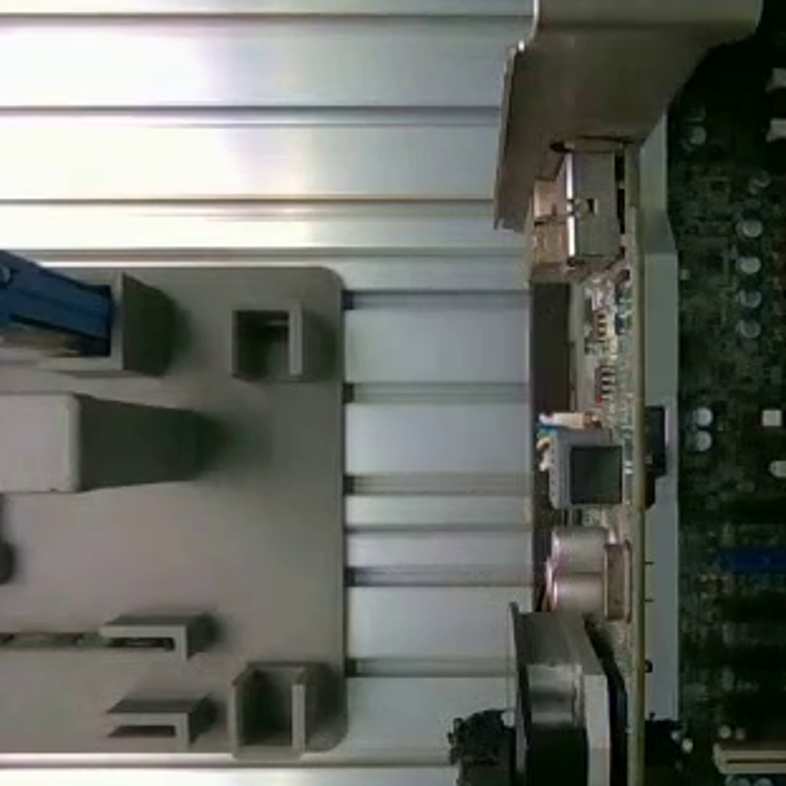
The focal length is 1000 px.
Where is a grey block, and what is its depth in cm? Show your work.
Position in the image: (51, 439)
Edges: (91, 396), (91, 489)
Span in the image = 489 - 396 = 93 px
Actual span ≈ 2.8 cm
Depth = focal length × actual span / span in the image = 1000 × 2.8 / 93 = 30.1 cm
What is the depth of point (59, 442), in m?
0.283
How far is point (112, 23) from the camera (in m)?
0.424
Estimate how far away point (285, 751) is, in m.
0.394
